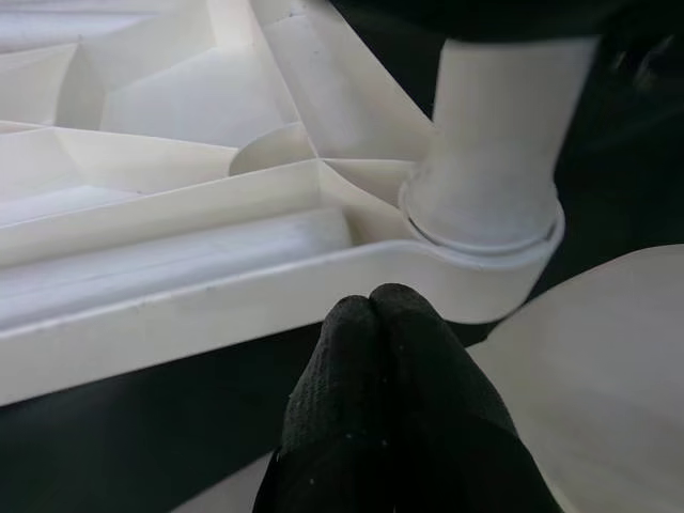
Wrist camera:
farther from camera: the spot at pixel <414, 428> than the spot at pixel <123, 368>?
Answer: No
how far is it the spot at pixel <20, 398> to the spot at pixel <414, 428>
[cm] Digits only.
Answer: 13.4
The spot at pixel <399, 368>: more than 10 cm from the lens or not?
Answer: No
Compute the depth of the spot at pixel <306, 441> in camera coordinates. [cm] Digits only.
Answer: 6.1
